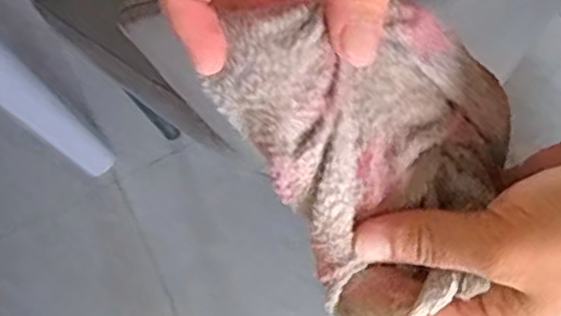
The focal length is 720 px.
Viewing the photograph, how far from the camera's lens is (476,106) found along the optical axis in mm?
277

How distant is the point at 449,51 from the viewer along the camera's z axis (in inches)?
10.49

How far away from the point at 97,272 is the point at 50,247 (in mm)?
87

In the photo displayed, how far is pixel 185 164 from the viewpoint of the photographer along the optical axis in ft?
3.985

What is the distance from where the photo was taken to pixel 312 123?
244 millimetres

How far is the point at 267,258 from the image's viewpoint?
1.122m

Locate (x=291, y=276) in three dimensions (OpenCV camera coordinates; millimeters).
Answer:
(19, 183, 1122)

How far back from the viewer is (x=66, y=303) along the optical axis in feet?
3.856

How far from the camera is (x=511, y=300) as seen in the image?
258 mm

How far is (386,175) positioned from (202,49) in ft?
0.276

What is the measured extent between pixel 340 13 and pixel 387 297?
0.115m

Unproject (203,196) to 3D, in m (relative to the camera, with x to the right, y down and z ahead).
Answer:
(-0.119, 0.062, 1.177)

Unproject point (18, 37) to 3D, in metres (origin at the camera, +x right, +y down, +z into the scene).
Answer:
(-0.451, -0.210, 1.318)

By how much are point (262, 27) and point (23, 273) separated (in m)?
1.062

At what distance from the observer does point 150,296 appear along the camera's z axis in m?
1.185

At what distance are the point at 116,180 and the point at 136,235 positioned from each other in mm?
112

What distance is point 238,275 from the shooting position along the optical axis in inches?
43.68

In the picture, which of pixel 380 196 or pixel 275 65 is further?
pixel 380 196

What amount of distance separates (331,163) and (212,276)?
877 mm
